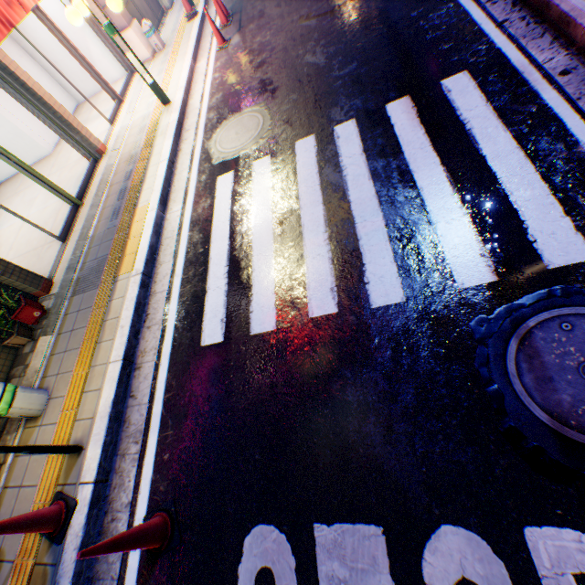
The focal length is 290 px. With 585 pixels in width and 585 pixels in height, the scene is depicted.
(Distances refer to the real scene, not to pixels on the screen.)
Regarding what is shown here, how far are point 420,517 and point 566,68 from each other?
498 centimetres

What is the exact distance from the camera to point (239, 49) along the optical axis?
24.6 ft

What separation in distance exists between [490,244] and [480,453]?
189cm

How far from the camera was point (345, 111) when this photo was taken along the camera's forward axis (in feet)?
15.4

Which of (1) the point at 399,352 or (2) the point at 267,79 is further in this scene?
(2) the point at 267,79

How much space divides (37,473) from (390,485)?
419cm

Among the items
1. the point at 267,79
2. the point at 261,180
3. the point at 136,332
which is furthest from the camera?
the point at 267,79

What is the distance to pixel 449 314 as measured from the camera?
2.74 metres

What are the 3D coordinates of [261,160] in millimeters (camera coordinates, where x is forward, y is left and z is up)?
(4992, 523, 2254)

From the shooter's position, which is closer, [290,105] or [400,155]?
[400,155]

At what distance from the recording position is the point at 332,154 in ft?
14.3

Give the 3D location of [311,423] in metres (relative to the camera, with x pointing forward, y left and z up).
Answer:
(2.80, -0.18, -1.26)

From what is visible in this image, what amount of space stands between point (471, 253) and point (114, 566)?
4.75 metres

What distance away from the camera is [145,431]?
3510 mm

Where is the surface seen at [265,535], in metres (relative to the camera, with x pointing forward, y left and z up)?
(2.55, 0.23, -2.11)

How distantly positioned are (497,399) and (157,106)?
9.03 m

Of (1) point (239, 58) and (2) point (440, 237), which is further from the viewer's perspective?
(1) point (239, 58)

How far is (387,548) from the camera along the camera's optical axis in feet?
7.21

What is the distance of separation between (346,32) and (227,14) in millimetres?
5431

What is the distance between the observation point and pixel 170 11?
36.8 ft

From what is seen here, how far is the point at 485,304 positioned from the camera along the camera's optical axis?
266 centimetres

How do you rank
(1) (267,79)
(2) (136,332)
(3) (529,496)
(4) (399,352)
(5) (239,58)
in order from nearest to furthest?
(3) (529,496)
(4) (399,352)
(2) (136,332)
(1) (267,79)
(5) (239,58)

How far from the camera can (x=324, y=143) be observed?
4.54m
